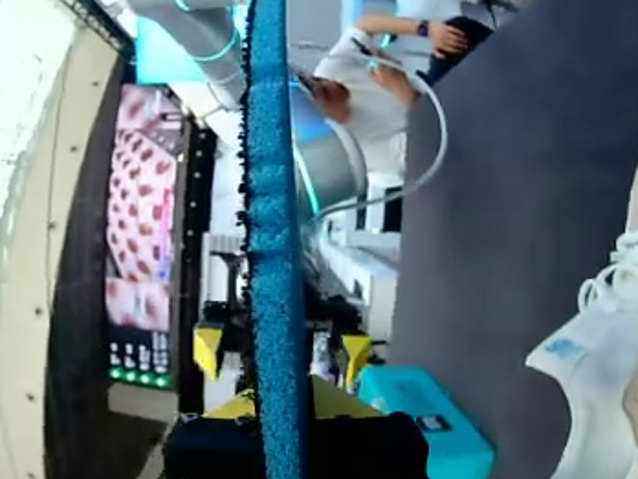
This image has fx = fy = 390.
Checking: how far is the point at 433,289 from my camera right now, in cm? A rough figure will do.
It's roughly 81 centimeters from the lens.

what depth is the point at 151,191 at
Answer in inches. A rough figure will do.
About 238 inches from the camera.

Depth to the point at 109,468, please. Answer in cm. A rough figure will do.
The camera is 567 centimeters from the point at 109,468.

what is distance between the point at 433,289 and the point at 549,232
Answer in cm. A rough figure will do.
40 centimeters or so.

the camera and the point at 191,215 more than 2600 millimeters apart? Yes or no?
yes

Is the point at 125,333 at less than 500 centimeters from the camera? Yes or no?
no

